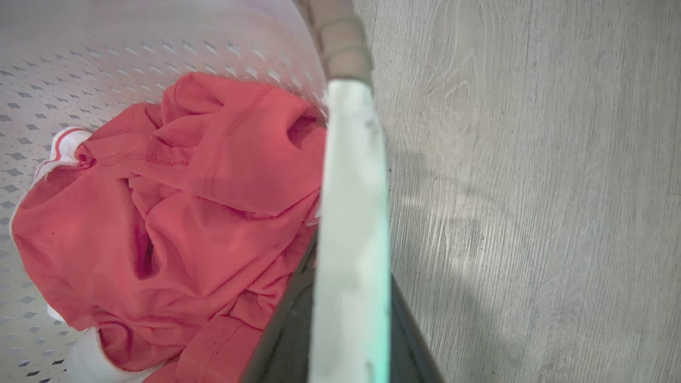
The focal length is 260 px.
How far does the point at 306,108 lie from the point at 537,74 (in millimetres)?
315

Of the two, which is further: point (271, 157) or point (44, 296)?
point (44, 296)

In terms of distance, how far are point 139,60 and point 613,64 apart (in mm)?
465

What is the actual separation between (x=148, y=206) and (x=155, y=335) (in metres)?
0.083

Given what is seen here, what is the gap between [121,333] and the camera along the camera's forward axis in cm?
16.8

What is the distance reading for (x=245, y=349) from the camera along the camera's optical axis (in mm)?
149

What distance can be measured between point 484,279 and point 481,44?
0.278 metres

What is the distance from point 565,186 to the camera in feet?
0.957

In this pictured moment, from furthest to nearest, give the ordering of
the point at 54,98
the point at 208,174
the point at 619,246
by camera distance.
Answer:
the point at 619,246 → the point at 54,98 → the point at 208,174

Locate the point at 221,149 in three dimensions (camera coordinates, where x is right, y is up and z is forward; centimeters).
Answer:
(-5.4, 1.9, 12.2)

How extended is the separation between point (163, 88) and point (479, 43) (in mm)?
335

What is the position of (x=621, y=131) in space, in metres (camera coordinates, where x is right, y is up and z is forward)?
(0.326, 0.068, 0.284)

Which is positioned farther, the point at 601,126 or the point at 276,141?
the point at 601,126

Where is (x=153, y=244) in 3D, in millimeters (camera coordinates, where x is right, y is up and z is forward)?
(-106, -32, 149)

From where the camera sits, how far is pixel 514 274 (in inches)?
11.69

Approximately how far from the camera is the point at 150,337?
0.531ft

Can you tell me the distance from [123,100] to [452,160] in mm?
314

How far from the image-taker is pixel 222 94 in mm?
133

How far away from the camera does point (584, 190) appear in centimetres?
28.8

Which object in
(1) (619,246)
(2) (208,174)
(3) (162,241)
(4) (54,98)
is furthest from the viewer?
(1) (619,246)

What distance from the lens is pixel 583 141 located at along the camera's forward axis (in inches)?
11.43

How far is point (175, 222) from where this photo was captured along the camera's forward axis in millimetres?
144

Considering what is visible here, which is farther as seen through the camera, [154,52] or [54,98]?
[54,98]
